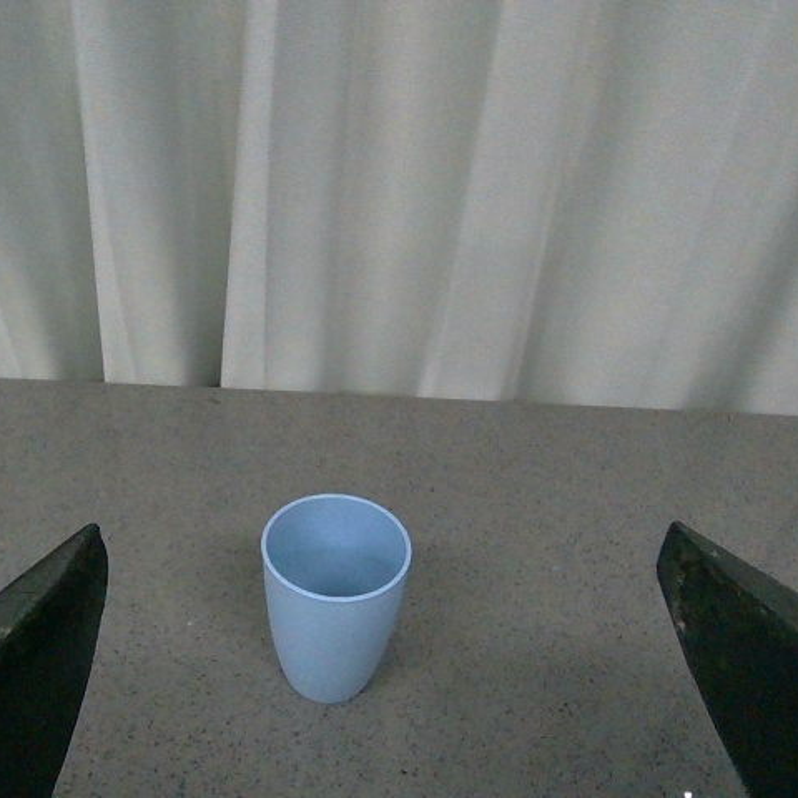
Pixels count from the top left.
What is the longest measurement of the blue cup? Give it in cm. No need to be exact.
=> around 12 centimetres
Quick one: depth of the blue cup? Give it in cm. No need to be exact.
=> around 39 centimetres
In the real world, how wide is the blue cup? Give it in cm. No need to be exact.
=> around 7 centimetres
